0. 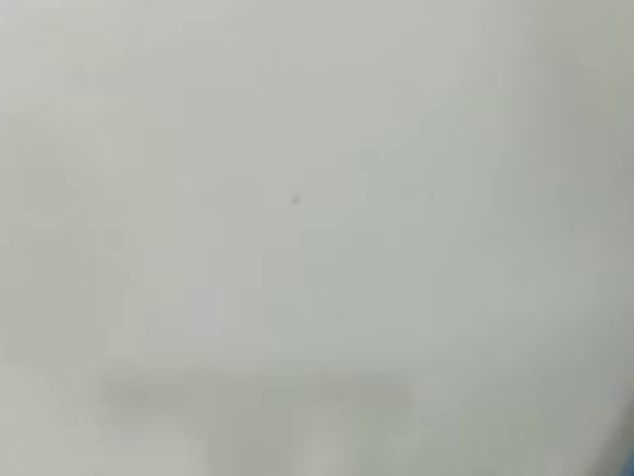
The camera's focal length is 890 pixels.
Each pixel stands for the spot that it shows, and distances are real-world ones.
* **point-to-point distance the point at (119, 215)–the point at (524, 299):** 12.1 centimeters.
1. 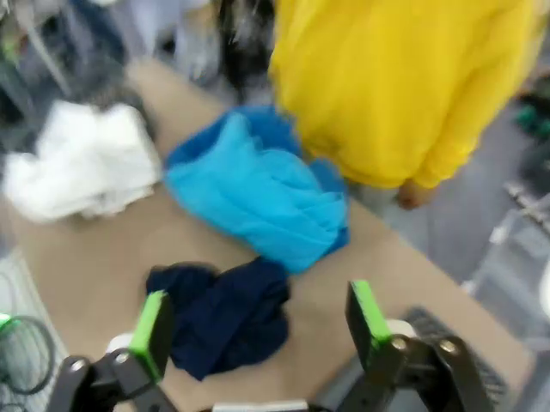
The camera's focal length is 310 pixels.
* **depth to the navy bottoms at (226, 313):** 39.4 centimeters.
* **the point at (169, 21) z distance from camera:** 210.7 centimeters.
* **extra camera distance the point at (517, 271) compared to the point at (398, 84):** 82.7 centimeters.
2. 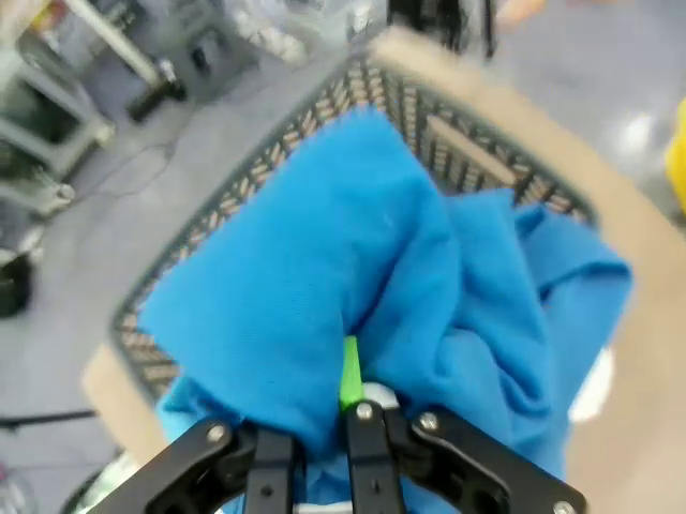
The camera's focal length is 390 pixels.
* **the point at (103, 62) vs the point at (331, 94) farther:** The point at (103, 62).
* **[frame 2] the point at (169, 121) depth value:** 160.2 centimeters.
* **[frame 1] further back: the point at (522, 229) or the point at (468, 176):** The point at (468, 176).
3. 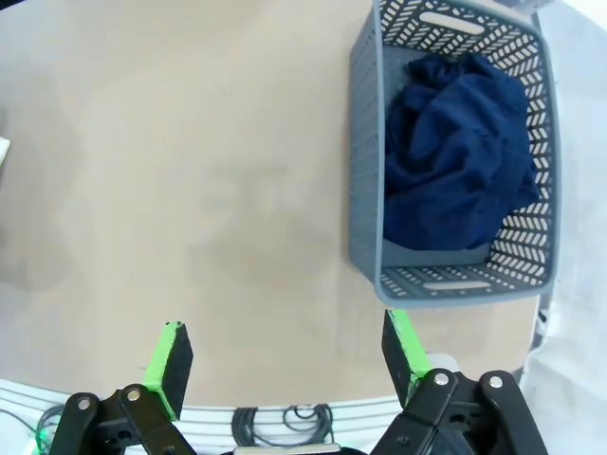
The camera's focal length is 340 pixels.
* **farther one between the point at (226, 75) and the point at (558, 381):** The point at (558, 381).
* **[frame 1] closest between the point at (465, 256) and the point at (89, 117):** The point at (89, 117).
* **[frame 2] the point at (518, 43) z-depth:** 133.1 centimeters.
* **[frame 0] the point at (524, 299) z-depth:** 26.2 centimeters.
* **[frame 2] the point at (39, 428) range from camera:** 143.8 centimeters.
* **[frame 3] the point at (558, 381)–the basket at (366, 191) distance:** 153.6 centimeters.
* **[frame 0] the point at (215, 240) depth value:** 25.9 centimeters.
